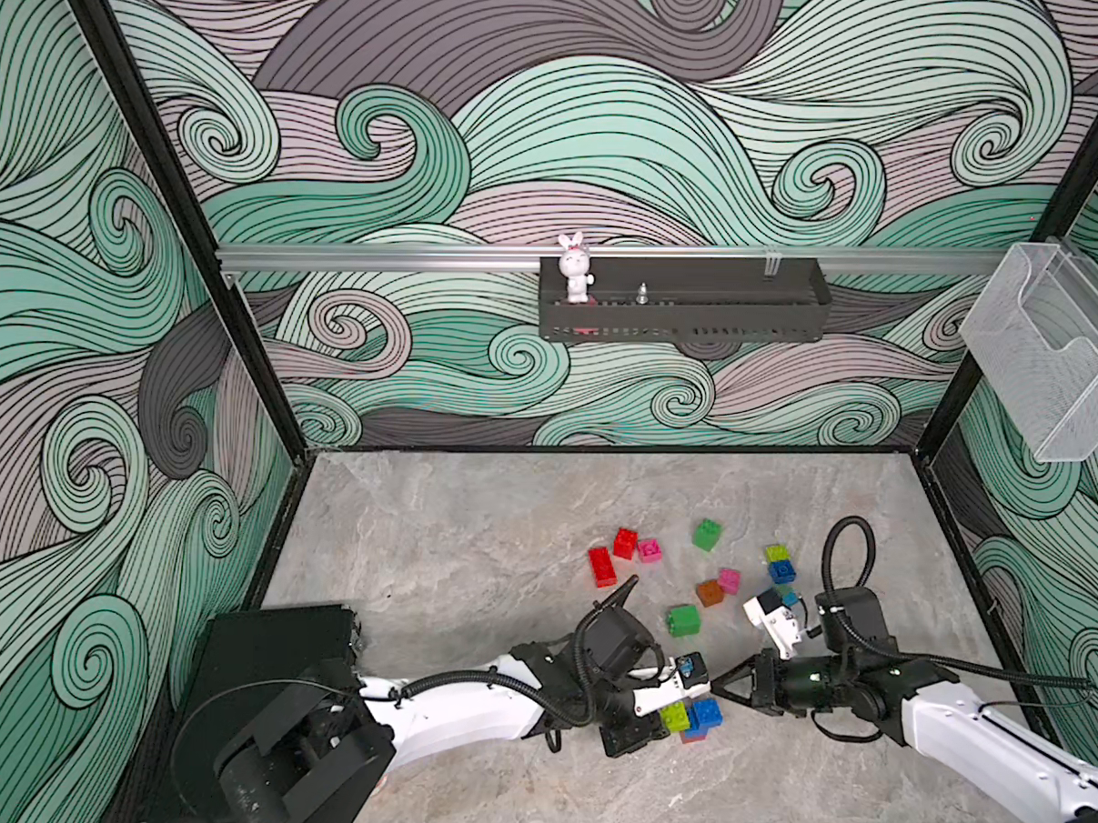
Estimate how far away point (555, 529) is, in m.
1.12
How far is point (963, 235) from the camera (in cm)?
96.3
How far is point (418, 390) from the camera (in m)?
1.19
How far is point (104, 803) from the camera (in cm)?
77.5
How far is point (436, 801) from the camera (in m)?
0.84
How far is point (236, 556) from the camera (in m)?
1.07
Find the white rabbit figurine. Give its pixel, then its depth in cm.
(574, 258), 90.6 cm
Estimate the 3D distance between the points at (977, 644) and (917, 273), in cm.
56.7
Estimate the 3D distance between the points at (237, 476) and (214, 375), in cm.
16.7
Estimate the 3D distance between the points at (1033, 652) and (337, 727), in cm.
99.5
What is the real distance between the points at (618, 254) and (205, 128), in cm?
56.2
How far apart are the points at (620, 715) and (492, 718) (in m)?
0.22
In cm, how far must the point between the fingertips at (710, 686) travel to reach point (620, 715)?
14.9
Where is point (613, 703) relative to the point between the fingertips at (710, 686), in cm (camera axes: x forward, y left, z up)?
-10.1, 12.6, 0.9
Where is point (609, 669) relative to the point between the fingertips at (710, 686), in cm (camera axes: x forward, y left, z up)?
-14.0, 13.2, 5.6
